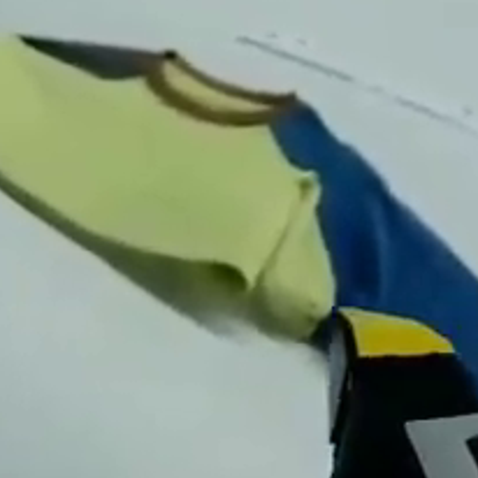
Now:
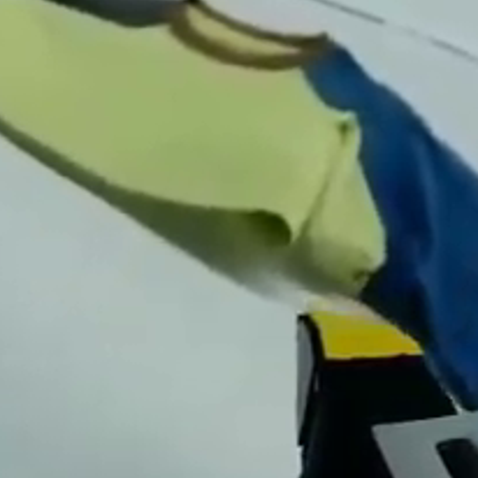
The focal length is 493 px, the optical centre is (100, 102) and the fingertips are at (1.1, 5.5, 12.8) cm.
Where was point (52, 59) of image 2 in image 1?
[35, 105]
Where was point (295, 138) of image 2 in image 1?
[257, 193]
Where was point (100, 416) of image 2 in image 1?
[68, 438]
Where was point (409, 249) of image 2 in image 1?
[356, 300]
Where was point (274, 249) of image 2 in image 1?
[234, 296]
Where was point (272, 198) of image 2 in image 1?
[230, 250]
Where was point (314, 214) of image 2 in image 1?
[269, 266]
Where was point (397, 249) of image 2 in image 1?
[345, 300]
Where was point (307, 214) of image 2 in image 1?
[262, 266]
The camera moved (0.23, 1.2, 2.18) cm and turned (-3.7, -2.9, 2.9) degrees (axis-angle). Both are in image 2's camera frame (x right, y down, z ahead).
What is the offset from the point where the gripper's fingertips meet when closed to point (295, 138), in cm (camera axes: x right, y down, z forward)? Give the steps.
Same point in image 1: (257, 193)
Lens distortion: too large to triangulate
Depth by eye ≈ 25.9 cm
Right of the camera ≈ 10.9 cm
Down from the camera ≈ 2.0 cm
From the fingertips = (right, down, depth) − fingertips = (10.9, 2.0, 25.9) − (1.1, 5.5, 12.8) = (9.8, -3.5, 13.1) cm
Between the fingers? no
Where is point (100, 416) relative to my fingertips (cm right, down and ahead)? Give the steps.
Same point in image 1: (68, 438)
Lens distortion: too large to triangulate
Depth by eye ≈ 16.4 cm
Right of the camera ≈ 0.0 cm
Down from the camera ≈ 12.3 cm
From the fingertips = (right, down, depth) − fingertips = (0.0, 12.3, 16.4) − (1.1, 5.5, 12.8) = (-1.1, 6.8, 3.6) cm
Between the fingers? no
